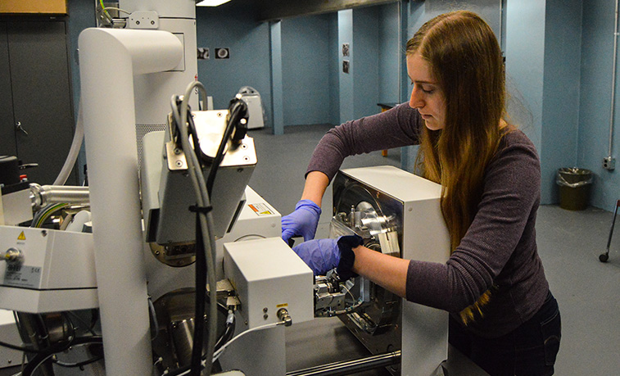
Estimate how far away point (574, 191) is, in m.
4.301
